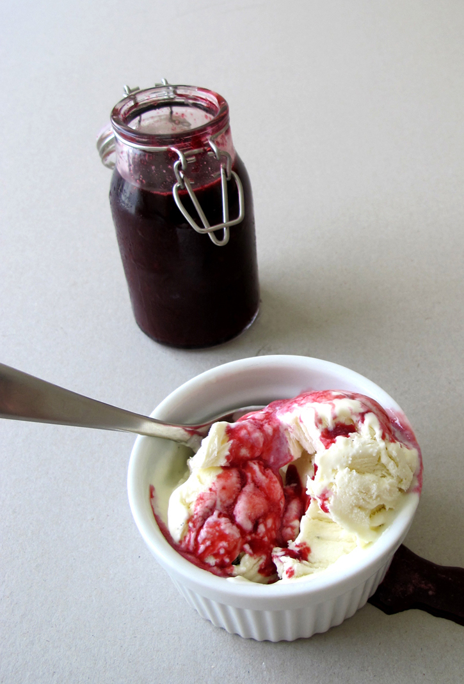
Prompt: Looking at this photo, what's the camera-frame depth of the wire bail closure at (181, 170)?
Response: about 33.6 cm

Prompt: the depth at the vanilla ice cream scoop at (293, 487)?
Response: about 30.1 cm

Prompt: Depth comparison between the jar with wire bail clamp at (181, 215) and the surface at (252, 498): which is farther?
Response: the jar with wire bail clamp at (181, 215)

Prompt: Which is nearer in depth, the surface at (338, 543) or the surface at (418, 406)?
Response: the surface at (338, 543)

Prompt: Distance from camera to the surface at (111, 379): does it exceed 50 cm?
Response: nope

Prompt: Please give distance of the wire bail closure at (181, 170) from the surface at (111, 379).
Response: about 9.9 cm

